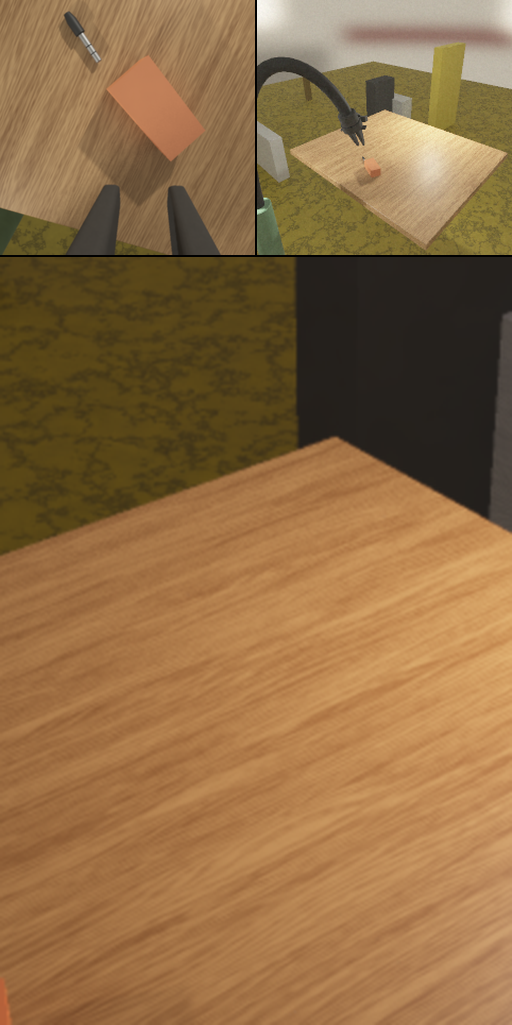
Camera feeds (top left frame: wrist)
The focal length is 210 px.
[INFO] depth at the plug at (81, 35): 20.0 centimetres
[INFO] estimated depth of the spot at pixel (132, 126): 23.3 centimetres
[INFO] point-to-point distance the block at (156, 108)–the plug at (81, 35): 9.7 centimetres
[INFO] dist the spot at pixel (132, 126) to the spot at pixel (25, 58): 12.1 centimetres
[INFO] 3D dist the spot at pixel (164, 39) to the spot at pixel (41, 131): 15.7 centimetres
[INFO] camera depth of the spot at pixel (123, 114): 22.8 centimetres
